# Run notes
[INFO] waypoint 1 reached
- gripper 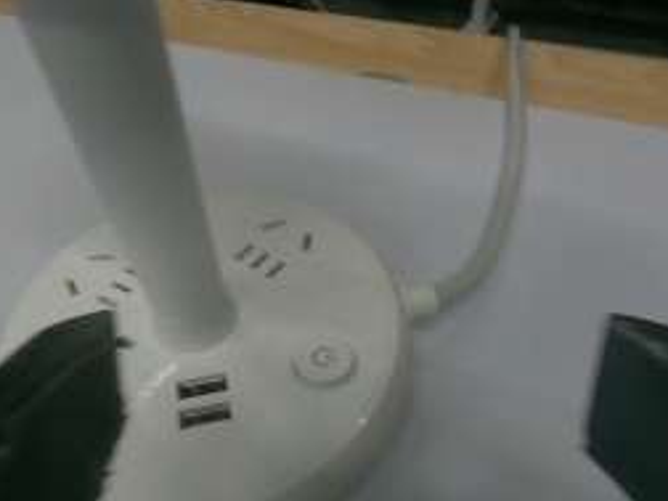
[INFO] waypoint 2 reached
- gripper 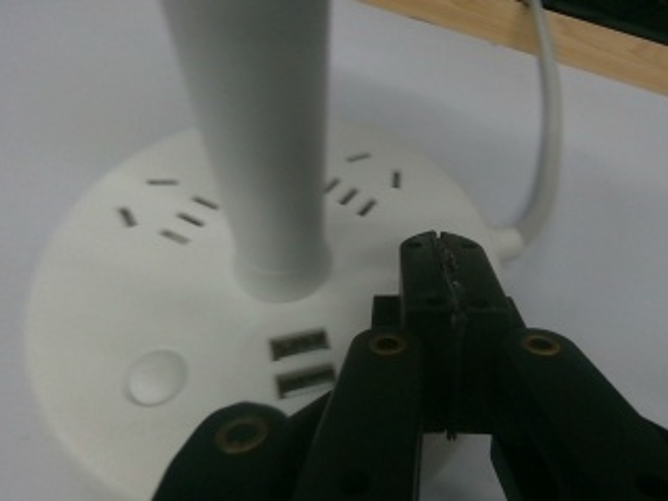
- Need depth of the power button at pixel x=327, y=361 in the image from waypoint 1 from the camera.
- About 6.0 inches.
